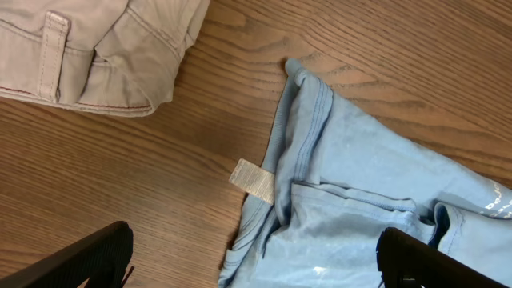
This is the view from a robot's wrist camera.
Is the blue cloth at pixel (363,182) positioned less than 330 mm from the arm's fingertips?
yes

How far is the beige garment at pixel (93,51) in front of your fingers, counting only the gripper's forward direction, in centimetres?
10.6 cm forward.

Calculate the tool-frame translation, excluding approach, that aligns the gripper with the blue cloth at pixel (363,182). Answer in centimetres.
The alignment correction needed for the blue cloth at pixel (363,182) in the end effector's frame is 10.3 cm right and 7.0 cm down.

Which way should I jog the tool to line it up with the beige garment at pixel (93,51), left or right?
Hmm, left.

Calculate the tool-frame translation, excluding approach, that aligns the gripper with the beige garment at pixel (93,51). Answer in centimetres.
The gripper should go 10.6 cm left and 5.3 cm up.

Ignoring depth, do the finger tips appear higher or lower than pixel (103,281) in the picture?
The finger tips are higher in the picture.

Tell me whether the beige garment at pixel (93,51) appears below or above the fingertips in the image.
The beige garment at pixel (93,51) appears above the fingertips in the image.

